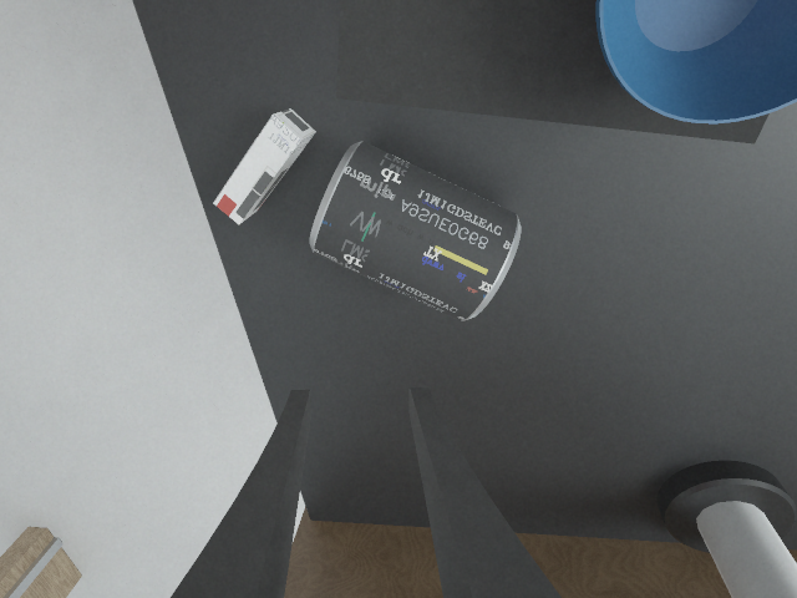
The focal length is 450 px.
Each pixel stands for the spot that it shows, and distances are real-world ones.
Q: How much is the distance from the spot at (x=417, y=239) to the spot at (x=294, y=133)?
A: approximately 10 centimetres
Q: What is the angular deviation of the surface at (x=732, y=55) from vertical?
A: approximately 42 deg
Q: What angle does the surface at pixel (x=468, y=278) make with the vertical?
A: approximately 84 deg
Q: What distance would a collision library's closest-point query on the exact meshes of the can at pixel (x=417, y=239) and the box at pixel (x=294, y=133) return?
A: approximately 3 centimetres
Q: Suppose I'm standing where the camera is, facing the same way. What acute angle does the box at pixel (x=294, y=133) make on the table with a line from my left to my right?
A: approximately 48 deg
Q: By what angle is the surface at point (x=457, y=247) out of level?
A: approximately 26 deg
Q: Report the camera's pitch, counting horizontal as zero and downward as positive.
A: approximately 61 deg
